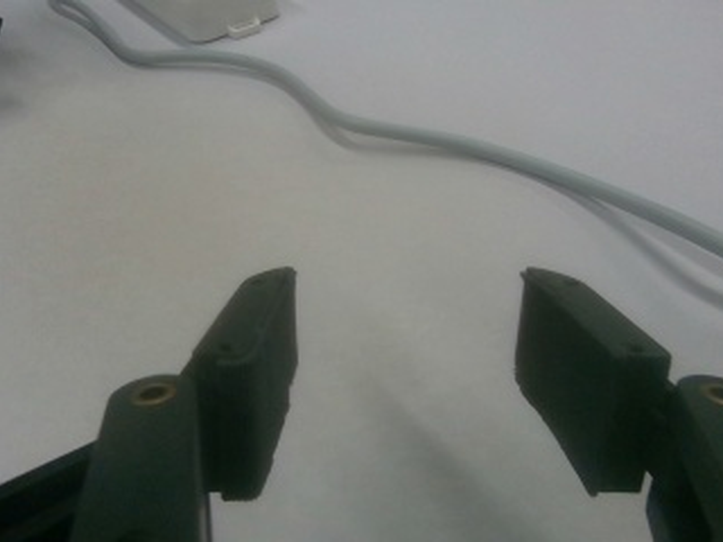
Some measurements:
Looking through the camera, point <16, 285> is about 18.9 cm away.
Taking depth into account, point <608, 30> and point <468, 344> are 25.8 cm apart.
From where the picture was taken, point <468, 344> is about 16.4 cm away.
The camera is separated from point <419, 330> by 16.8 cm.
Measured from the camera, point <385, 254> is 19.1 cm away.
The camera's distance to point <306, 109> comes out to 26.1 cm.
Along the camera's viewing axis, point <608, 30> is 30.7 cm out.
Point <25, 190> lies at roughly 22.7 cm from the camera.
